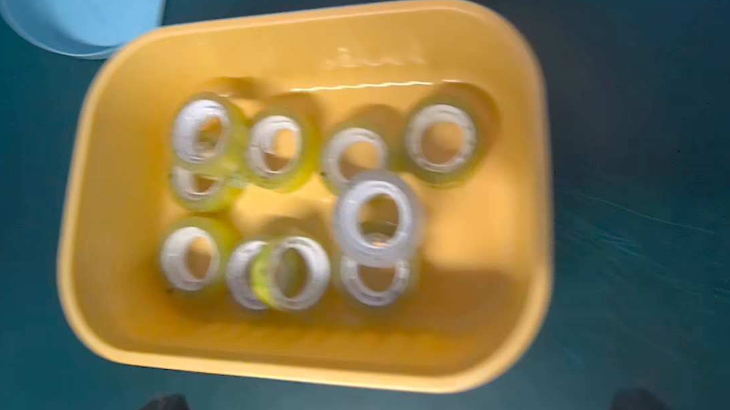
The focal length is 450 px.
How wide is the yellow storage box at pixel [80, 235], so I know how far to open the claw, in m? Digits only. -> 0.171
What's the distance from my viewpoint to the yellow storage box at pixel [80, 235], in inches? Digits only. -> 9.6
